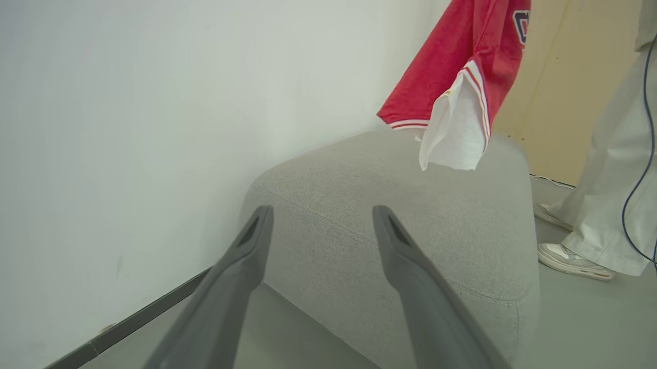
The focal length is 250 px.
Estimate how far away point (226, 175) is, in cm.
58.8
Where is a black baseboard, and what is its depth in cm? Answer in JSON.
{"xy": [121, 329], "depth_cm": 49.6}
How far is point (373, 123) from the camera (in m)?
1.15
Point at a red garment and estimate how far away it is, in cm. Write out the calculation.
Position in the image: (473, 45)
Endpoints: (422, 47), (511, 85)
Apparent size = sqrt((511 - 422)^2 + (85 - 47)^2) = 97 px
True size ≈ 12.4 cm
Distance from the camera = focal length * true size / apparent size = 250 * 12.4 / 97 = 32.0 cm
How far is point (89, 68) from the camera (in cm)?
33.1
